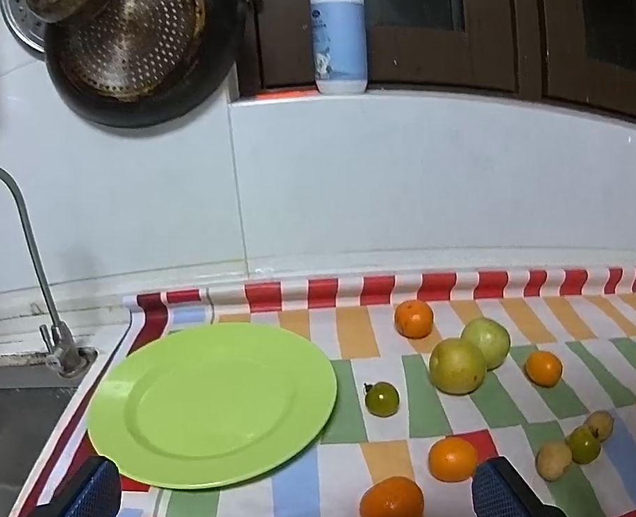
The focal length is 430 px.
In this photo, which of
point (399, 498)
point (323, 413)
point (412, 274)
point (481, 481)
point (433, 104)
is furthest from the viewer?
point (412, 274)

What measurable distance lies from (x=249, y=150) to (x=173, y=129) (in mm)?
90

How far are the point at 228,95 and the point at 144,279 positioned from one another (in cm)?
24.8

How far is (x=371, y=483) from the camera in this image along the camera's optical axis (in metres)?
0.265

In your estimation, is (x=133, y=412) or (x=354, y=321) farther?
(x=354, y=321)

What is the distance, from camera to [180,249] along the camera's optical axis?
1.643 feet

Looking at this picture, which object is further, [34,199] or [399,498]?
[34,199]

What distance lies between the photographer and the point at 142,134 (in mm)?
446

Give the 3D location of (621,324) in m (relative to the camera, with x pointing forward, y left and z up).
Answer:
(0.447, -0.395, -0.065)

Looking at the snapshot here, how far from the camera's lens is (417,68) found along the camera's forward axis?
504 mm

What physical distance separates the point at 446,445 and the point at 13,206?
565 millimetres

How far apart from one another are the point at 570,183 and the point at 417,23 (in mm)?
284

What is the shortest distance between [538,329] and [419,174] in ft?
0.742

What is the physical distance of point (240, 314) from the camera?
50.6 cm

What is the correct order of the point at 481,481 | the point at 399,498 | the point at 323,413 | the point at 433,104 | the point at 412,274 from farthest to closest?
the point at 412,274
the point at 433,104
the point at 323,413
the point at 399,498
the point at 481,481

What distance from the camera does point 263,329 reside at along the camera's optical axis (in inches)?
17.20

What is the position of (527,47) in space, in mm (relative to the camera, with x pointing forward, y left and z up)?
(491, -287, 305)

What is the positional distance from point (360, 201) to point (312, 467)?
0.308 metres

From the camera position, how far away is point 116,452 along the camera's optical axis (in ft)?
0.899

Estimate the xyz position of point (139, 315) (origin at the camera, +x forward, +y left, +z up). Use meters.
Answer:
(0.505, 0.227, -0.067)

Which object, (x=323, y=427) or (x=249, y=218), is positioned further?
(x=249, y=218)

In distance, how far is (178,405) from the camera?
34.5 centimetres

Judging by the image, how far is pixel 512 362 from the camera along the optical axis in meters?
0.390
